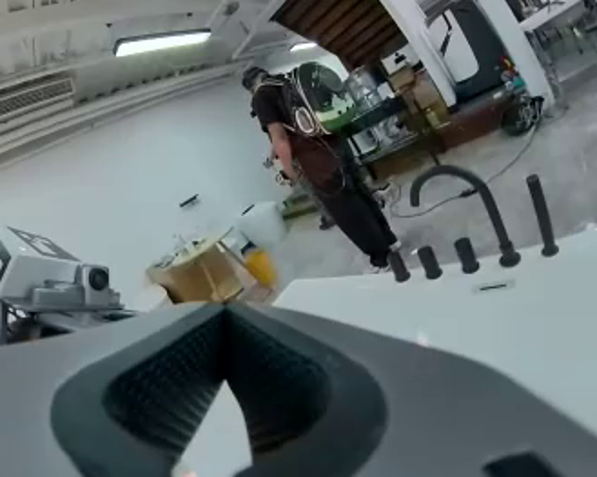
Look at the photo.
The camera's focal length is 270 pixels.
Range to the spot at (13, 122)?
Estimated at 4 feet.
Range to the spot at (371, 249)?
Estimated at 6 feet.
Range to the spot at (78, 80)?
Estimated at 6 feet.
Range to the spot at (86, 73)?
Estimated at 6 feet.
